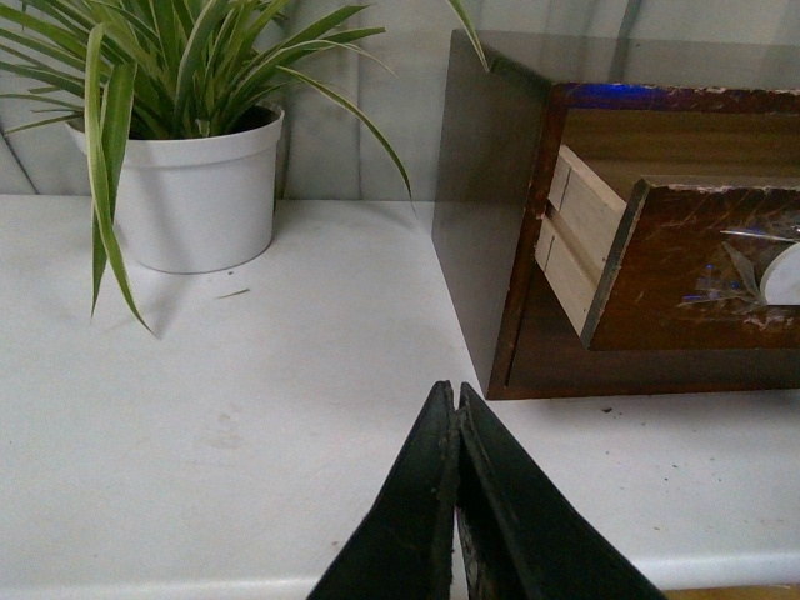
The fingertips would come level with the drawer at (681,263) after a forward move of 9.4 centimeters.
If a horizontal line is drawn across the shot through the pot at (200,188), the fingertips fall below it.
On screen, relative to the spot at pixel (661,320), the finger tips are lower.
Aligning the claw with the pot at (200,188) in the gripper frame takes 17.2 centimeters to the left and 5.0 centimeters down.
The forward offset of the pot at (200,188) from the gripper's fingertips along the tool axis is 32.5 centimeters.
